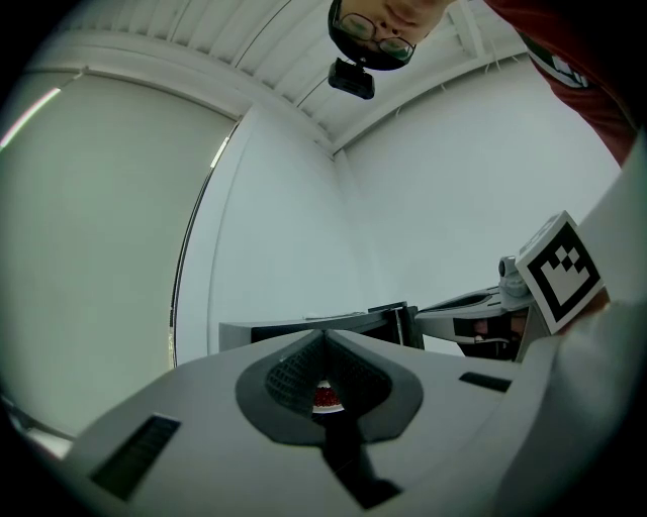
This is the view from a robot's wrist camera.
Q1. Tell me the distance from the viewpoint to point <353, 173>.
a: 22.1 inches
b: 37.1 inches
c: 104.1 inches
d: 62.1 inches
A1. d

Q2. Need to know if point <376, 213> is further from the camera than point <406, 354>.
a: Yes
b: No
A2. a

Q3. Point <402, 143> vs point <278, 130>, which is nearer the lens?
a: point <278, 130>
b: point <402, 143>
A3. a

Q4. Please tell me the depth of point <281, 304> as seen from the camera.
a: 42.2 inches
b: 25.8 inches
c: 9.6 inches
d: 15.7 inches
A4. b

